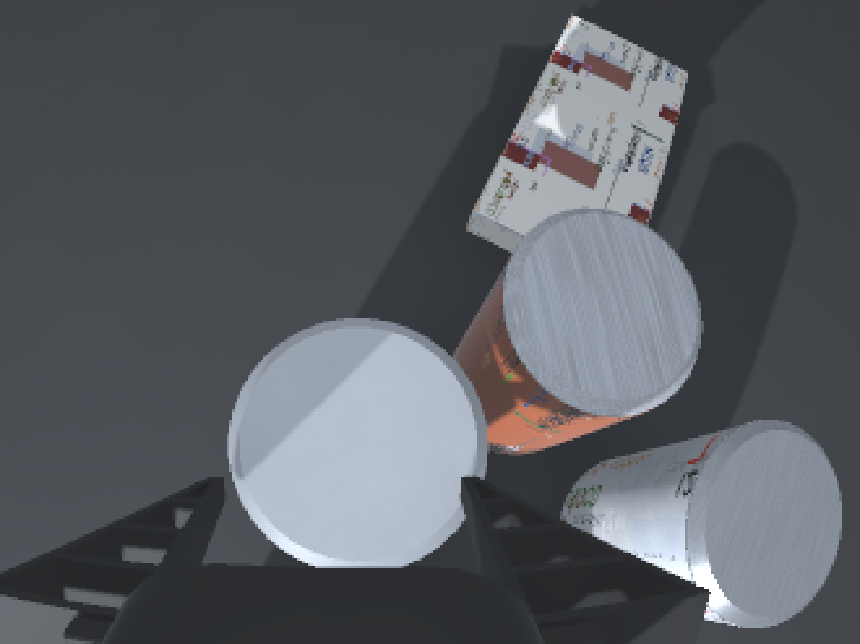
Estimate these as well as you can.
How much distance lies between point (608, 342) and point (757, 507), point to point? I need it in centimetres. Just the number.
6.9
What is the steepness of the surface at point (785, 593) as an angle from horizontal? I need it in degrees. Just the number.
1
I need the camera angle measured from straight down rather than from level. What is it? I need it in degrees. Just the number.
19
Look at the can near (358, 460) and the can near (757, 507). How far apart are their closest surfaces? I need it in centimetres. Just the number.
6.0
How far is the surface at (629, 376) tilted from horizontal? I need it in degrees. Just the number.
0
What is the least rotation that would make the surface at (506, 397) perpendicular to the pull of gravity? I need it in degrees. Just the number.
90
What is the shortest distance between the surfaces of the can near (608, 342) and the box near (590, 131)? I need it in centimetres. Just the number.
3.2
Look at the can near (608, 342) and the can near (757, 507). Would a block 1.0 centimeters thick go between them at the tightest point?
Yes.
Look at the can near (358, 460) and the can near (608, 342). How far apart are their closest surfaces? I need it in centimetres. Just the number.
1.2
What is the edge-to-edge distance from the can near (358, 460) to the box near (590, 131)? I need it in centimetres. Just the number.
9.5
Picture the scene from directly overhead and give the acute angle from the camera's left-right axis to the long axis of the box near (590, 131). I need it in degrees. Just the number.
64
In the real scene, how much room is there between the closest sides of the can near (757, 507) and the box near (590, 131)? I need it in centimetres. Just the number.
8.1
